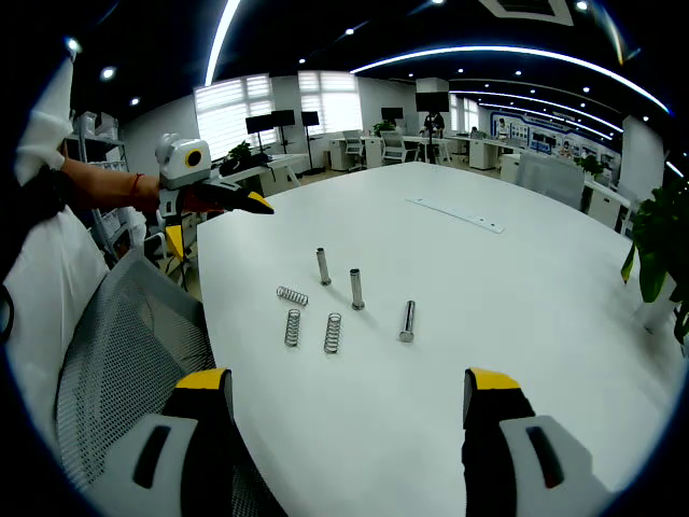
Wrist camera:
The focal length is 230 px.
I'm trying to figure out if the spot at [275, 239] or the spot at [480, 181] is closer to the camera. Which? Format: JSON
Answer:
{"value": "spot at [275, 239]"}
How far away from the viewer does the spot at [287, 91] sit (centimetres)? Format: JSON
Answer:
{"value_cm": 368.7}
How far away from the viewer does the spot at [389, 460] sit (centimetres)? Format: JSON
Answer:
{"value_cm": 14.0}
